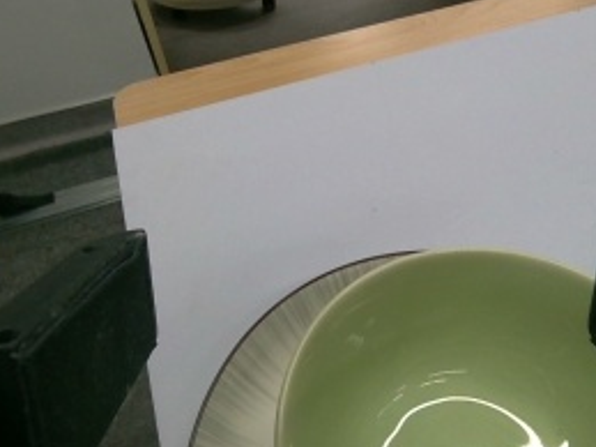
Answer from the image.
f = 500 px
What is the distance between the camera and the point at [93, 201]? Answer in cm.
approximately 111.3cm
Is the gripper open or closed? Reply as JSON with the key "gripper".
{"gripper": "open"}
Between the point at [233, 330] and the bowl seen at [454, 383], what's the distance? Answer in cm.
approximately 10.1cm
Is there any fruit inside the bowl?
No, there is no fruit in the bowl.
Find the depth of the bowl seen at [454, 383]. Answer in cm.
approximately 18.9cm
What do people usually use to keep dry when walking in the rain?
An umbrella or raincoat
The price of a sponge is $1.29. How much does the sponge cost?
$1.29
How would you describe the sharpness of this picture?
Slightly soft and grainy
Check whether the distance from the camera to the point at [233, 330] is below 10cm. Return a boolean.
false
